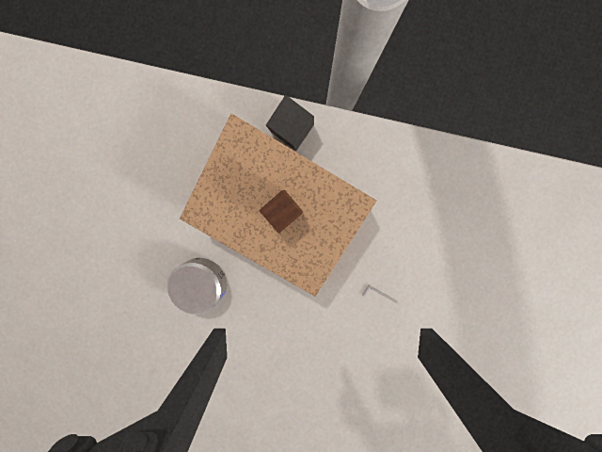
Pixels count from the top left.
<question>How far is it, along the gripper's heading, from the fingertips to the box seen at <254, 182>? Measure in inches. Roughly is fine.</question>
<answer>8in</answer>
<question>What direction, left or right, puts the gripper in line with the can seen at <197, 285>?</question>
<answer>left</answer>
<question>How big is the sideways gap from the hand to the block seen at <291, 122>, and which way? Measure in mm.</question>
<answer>21mm to the left</answer>
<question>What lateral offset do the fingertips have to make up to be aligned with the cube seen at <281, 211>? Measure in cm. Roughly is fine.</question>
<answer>3cm to the left</answer>
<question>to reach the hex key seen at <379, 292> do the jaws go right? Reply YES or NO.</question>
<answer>YES</answer>
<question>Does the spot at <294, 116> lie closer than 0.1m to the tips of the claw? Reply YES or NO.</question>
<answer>NO</answer>
